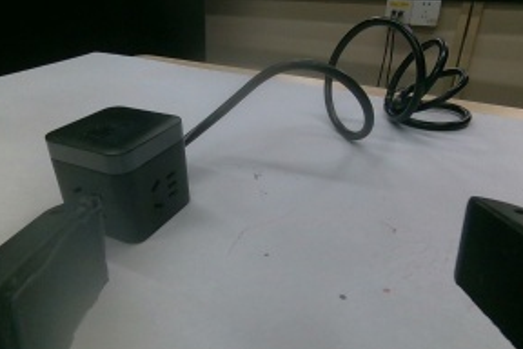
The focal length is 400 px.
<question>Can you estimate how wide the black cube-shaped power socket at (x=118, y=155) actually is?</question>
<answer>Around 7 cm across.</answer>
